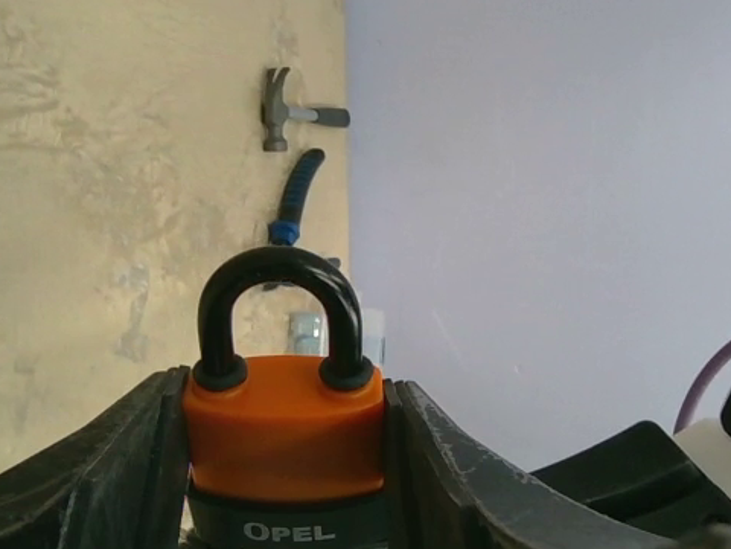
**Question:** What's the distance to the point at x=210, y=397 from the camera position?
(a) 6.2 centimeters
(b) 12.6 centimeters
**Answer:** (b) 12.6 centimeters

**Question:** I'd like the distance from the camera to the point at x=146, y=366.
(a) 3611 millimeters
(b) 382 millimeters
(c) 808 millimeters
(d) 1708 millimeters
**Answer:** (b) 382 millimeters

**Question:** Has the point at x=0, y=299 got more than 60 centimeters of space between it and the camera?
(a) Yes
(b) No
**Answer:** (b) No

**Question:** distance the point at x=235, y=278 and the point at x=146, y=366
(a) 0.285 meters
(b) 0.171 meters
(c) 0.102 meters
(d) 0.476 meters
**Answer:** (a) 0.285 meters

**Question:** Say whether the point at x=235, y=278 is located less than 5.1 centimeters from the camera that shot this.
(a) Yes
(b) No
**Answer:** (b) No

